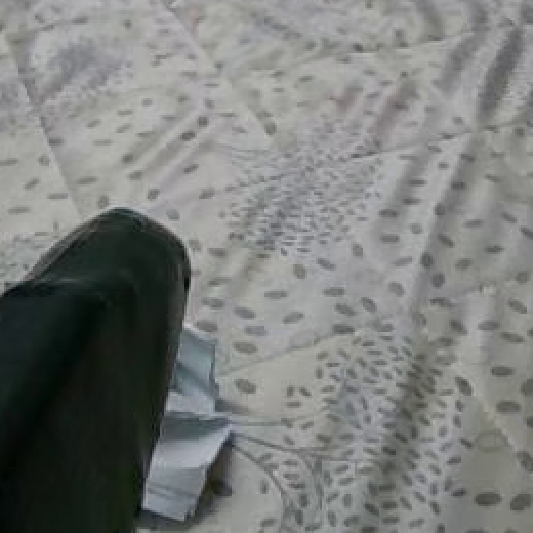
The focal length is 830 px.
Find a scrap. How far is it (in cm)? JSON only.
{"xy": [181, 435], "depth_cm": 27.0}
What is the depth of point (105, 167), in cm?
39.4
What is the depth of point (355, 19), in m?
0.528
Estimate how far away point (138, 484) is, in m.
0.086
